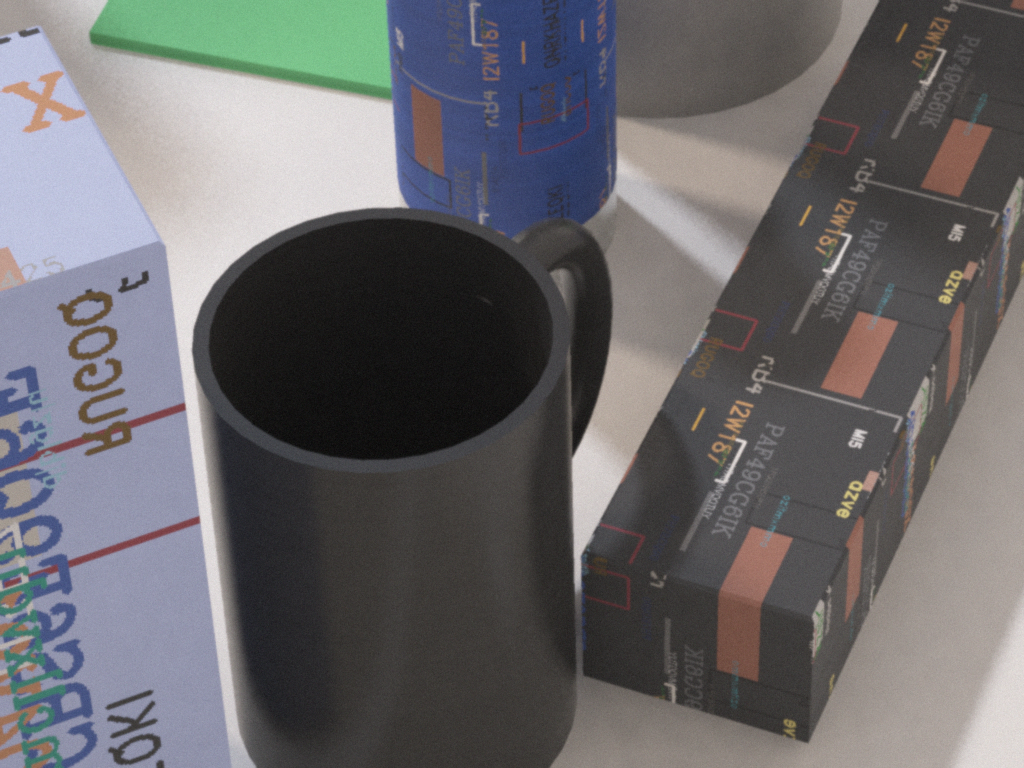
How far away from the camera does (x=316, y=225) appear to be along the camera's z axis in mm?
676

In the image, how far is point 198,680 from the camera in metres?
0.643

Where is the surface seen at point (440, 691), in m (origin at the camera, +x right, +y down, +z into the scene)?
(-0.013, 0.057, 0.675)

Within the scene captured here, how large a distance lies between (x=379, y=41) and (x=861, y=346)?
0.176m

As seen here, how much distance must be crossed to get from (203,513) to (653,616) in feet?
0.357

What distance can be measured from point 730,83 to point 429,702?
0.721 feet

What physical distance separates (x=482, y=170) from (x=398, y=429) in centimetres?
8.5

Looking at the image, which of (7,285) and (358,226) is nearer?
(7,285)

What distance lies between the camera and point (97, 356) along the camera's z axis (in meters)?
0.581

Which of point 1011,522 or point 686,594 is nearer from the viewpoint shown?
point 686,594

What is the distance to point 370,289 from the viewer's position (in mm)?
690

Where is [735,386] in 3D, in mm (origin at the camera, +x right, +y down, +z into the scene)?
(45, 1, 733)

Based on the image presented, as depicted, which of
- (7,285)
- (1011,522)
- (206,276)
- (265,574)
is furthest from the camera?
(206,276)

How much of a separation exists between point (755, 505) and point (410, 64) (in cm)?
12.9

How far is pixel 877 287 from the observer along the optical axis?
0.752 metres

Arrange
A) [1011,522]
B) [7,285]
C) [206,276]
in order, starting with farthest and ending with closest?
[206,276] → [1011,522] → [7,285]

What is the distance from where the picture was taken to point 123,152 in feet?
2.767

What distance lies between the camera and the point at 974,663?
729 millimetres

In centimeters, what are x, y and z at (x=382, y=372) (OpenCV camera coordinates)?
(-2.5, -0.2, 70.6)

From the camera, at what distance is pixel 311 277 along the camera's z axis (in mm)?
683

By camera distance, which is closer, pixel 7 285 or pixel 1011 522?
pixel 7 285

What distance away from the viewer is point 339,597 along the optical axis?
2.153 ft

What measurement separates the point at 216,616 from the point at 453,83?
4.80 inches
